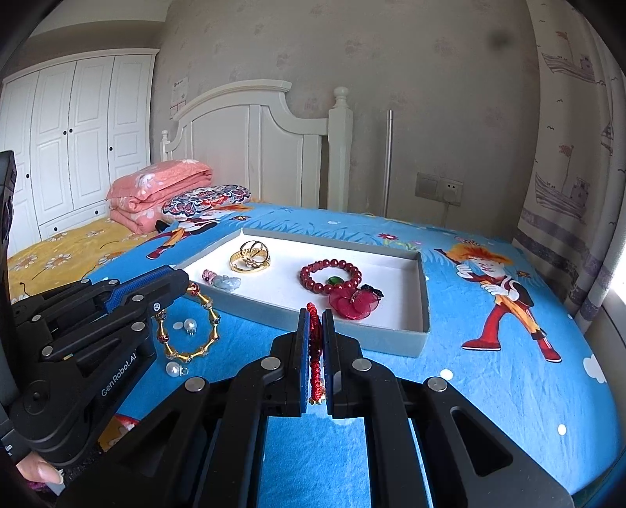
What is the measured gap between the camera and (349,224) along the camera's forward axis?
515mm

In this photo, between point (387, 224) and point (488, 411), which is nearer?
point (488, 411)

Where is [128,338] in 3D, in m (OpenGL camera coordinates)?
(-0.079, -0.034, -0.076)

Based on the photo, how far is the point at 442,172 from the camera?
0.726m

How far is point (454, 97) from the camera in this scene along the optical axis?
590 millimetres

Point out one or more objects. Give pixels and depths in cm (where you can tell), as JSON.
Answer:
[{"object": "blue bedsheet", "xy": [489, 382], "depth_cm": 15.4}, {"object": "red cord bracelet", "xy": [316, 351]}]

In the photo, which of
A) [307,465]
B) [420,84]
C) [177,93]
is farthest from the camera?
[177,93]

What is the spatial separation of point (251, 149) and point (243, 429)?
1.194 metres

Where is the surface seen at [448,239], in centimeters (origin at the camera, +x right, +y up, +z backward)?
(28.7, 4.0, -46.2)

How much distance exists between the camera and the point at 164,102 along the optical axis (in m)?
1.414

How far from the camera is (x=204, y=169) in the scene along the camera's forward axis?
3.905 ft

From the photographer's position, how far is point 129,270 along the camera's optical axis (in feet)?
1.047

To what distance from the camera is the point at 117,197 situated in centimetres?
103.3

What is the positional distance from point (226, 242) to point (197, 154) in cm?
126.7

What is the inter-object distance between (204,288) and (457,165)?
83.6 cm

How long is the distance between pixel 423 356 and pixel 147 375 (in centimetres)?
25.2

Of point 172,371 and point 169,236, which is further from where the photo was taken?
point 169,236

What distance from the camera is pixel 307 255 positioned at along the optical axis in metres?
0.361
